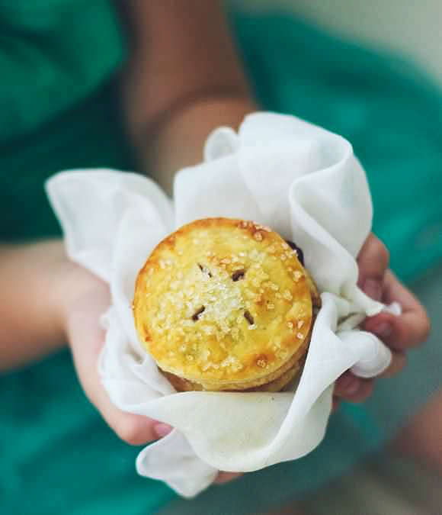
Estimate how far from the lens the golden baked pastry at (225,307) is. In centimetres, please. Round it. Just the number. 39
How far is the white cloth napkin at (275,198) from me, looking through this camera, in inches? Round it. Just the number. 17
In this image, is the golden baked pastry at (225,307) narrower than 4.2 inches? Yes
